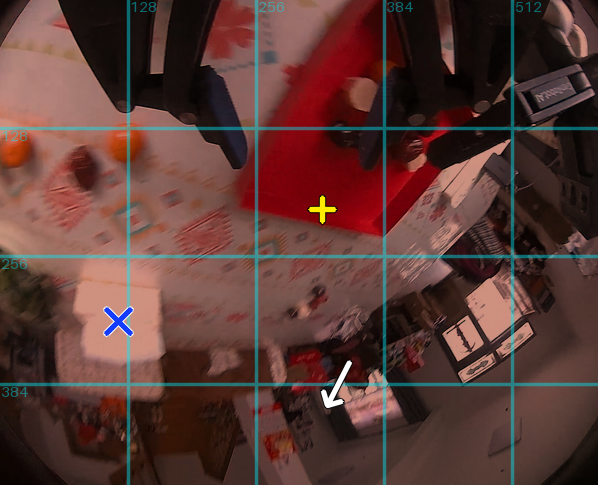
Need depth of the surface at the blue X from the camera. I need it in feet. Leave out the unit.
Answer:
0.8
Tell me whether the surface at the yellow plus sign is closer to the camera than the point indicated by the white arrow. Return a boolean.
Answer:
true
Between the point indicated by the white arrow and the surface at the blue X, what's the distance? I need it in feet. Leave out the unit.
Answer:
23.2
